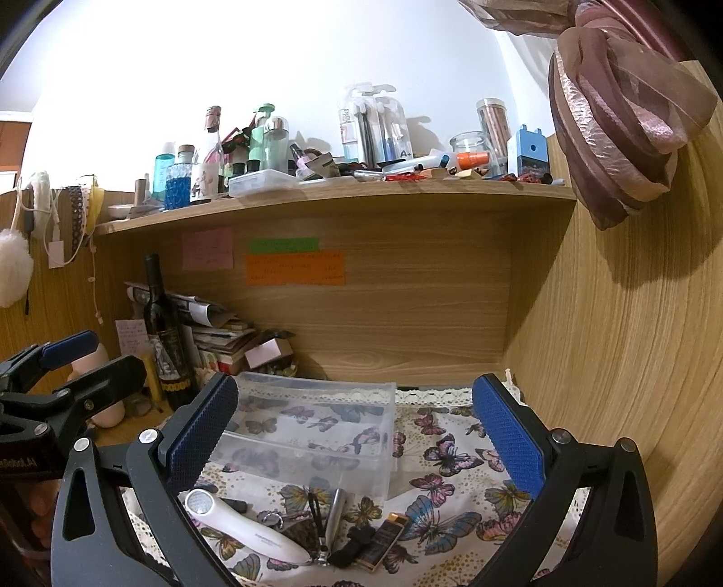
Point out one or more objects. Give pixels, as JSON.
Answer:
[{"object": "small black clip", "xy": [354, 545]}]

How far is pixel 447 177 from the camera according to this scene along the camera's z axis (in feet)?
0.88

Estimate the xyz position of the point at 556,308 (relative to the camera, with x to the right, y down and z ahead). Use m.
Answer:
(0.273, 0.012, 0.304)

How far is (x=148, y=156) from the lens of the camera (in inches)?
21.13

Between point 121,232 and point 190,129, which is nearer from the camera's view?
point 121,232

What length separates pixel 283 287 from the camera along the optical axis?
54.6cm

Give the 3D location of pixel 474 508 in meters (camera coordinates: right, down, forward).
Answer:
(0.135, 0.235, 0.226)

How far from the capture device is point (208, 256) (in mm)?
553

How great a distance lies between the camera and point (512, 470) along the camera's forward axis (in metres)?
0.07

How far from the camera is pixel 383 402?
47.5 centimetres

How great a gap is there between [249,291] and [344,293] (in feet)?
0.66

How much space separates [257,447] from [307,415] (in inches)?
6.74

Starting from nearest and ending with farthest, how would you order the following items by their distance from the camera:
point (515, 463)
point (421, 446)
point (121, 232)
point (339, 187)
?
1. point (515, 463)
2. point (339, 187)
3. point (421, 446)
4. point (121, 232)

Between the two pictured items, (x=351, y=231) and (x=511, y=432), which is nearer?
(x=511, y=432)

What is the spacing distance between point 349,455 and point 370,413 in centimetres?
19.4

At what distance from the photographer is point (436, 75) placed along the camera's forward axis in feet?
1.37

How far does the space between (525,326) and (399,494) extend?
1.076 feet

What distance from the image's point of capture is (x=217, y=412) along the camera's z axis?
87mm
